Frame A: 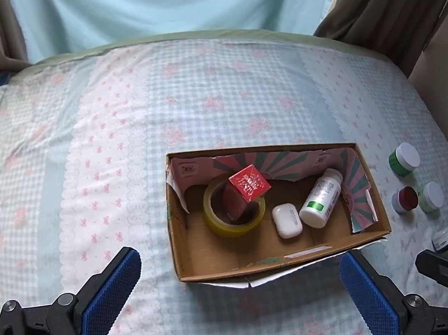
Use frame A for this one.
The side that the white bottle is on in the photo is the right.
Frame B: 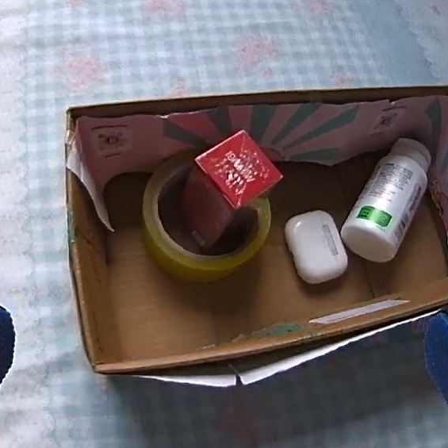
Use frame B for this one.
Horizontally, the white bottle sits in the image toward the right.
